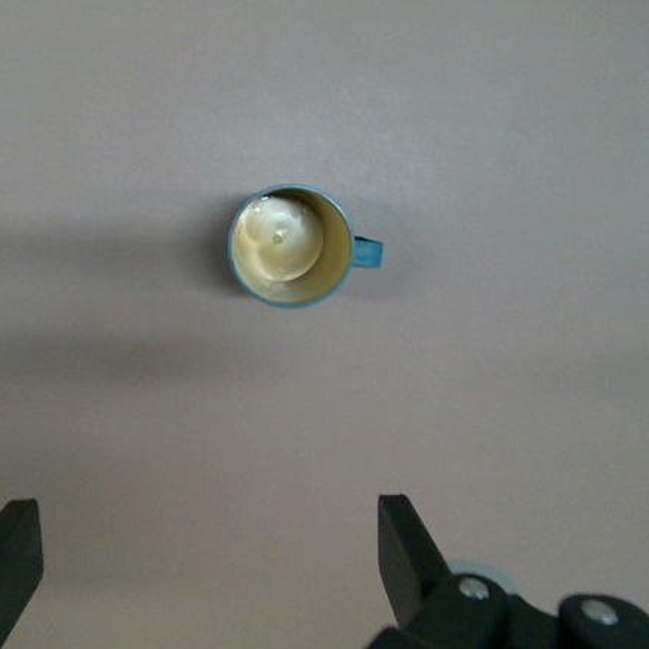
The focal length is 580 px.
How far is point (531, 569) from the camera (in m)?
0.518
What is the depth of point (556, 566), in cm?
51.9
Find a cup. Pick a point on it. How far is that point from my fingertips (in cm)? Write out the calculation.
Where the fingertips would meet: pixel (211, 504), depth ≈ 16.4 cm
Cup: pixel (294, 248), depth ≈ 46.0 cm
Forward = object depth − fingertip depth = 46.0 − 16.4 = 29.6 cm
Right of the fingertips ≈ 4.6 cm
Down from the fingertips ≈ -9.8 cm
Straight-line distance = √(forward² + right² + down²) = √(29.6² + 4.6² + (-9.8)²) = 31.5 cm
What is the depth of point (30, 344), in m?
0.472
